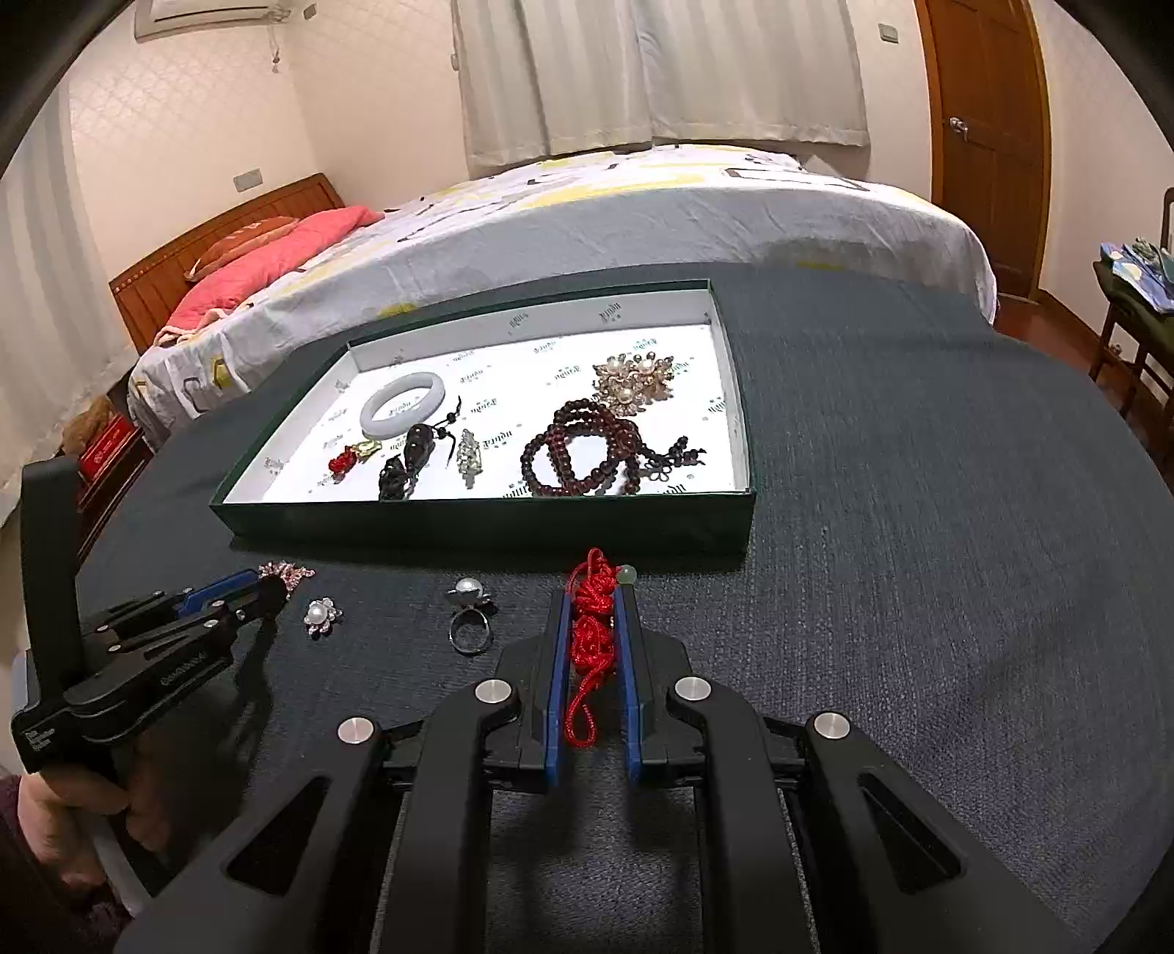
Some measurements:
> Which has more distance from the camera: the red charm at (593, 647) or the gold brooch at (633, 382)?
The gold brooch, it's more distant.
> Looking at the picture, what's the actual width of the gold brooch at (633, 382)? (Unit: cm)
Approximately 4.2 centimetres.
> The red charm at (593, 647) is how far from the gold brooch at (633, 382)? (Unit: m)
Approximately 0.174 metres.
